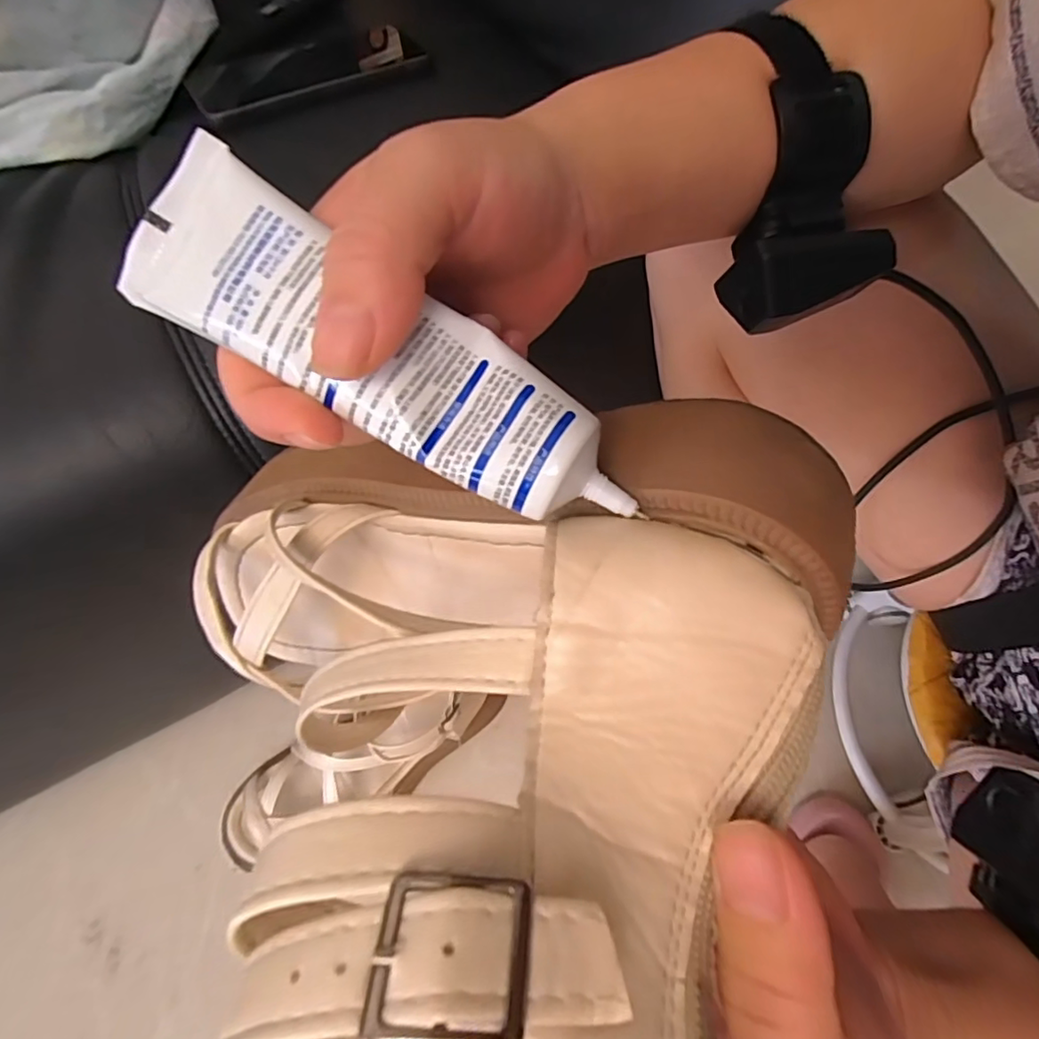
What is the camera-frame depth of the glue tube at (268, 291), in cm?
14.7
